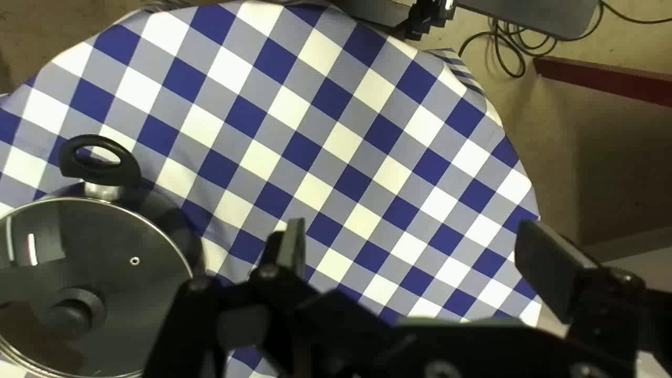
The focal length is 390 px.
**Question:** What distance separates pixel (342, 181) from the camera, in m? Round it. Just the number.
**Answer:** 0.55

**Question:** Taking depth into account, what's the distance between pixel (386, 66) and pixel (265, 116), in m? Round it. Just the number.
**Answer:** 0.18

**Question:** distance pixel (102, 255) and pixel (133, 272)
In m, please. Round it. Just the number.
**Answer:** 0.04

